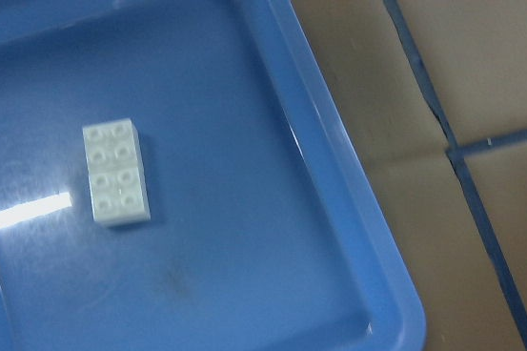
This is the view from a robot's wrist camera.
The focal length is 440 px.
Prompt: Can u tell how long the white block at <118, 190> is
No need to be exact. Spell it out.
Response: Seven centimetres

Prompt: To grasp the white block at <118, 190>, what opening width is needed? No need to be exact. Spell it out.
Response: Three centimetres

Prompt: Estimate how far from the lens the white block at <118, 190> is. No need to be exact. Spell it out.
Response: Twenty-eight centimetres

